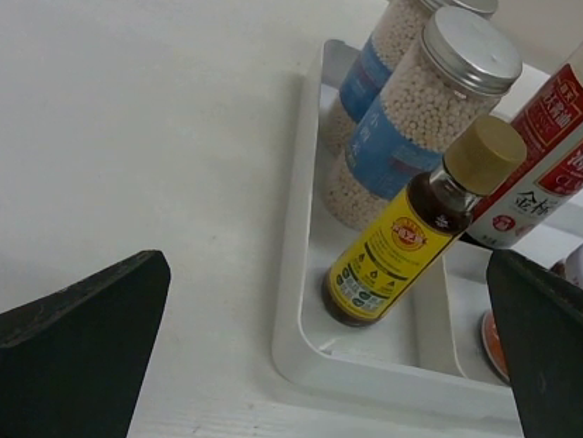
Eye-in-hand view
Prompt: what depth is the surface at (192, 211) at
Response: ~0.341 meters

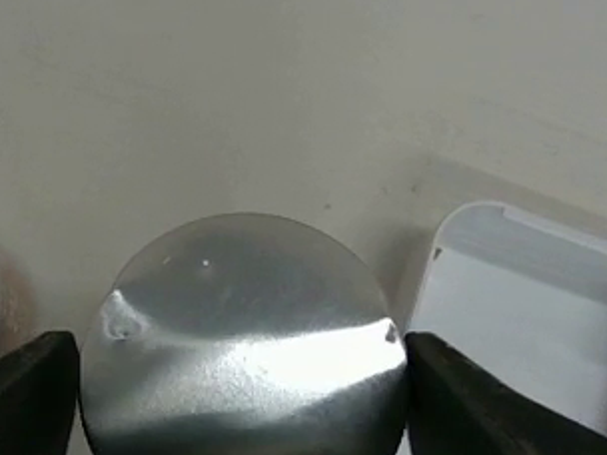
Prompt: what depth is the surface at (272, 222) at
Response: ~0.138 meters

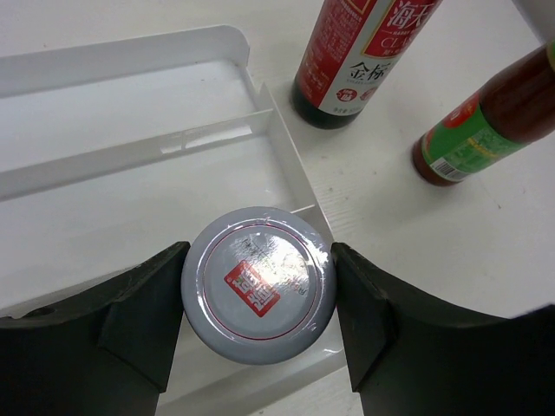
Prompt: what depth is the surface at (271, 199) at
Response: ~0.264 meters

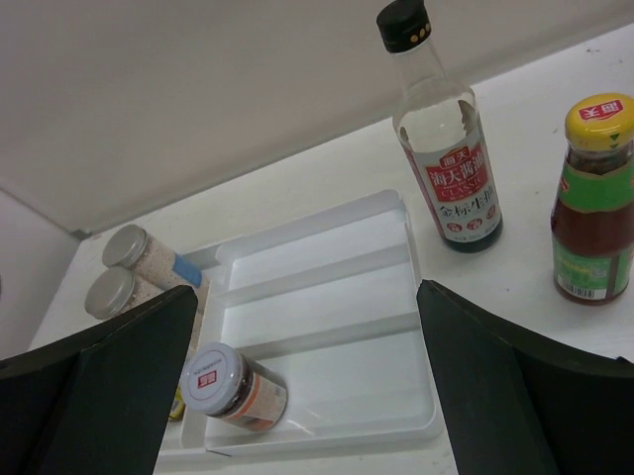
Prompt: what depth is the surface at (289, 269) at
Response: ~0.509 meters

